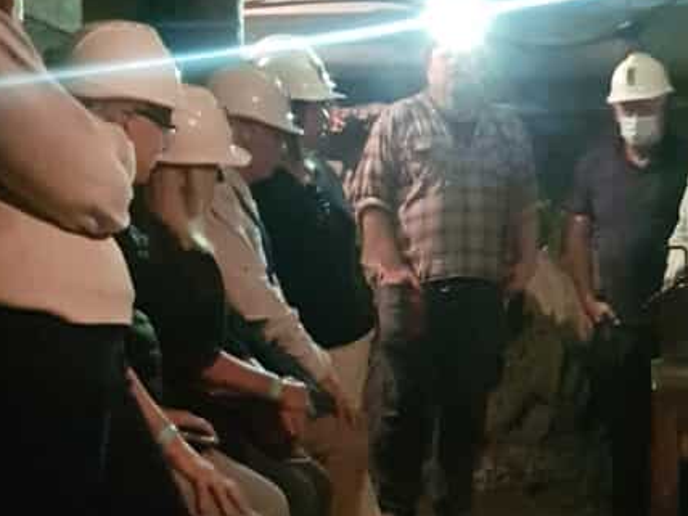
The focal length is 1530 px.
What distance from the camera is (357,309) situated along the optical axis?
5.80 m

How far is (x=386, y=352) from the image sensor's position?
7268 millimetres

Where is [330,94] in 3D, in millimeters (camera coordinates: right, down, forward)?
(-52, -662, 6243)

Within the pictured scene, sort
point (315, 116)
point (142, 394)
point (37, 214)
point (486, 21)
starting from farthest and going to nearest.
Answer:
point (486, 21) > point (315, 116) > point (142, 394) > point (37, 214)

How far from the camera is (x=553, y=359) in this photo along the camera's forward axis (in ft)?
30.1

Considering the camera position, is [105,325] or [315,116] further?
[315,116]

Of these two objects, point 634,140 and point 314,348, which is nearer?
point 314,348

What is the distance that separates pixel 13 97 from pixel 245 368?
1.72 metres

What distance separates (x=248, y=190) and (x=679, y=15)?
400cm

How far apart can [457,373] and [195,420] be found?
10.7ft

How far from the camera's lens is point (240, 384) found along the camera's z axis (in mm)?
4500

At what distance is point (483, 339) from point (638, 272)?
81 centimetres

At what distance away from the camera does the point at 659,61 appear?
326 inches

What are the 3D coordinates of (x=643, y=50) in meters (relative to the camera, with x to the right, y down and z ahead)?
(1.67, -1.16, 8.45)

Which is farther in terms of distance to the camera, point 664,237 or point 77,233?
point 664,237

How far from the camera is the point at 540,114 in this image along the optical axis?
921 cm

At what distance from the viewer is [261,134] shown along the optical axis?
552 centimetres

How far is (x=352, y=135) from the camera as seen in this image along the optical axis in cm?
932

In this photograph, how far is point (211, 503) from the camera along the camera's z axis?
3.76 meters

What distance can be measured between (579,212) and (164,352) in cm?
361

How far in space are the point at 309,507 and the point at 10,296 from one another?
76.1 inches

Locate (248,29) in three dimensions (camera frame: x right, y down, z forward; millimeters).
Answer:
(-545, -1319, 9005)

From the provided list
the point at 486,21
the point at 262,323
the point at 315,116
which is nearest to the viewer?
the point at 262,323
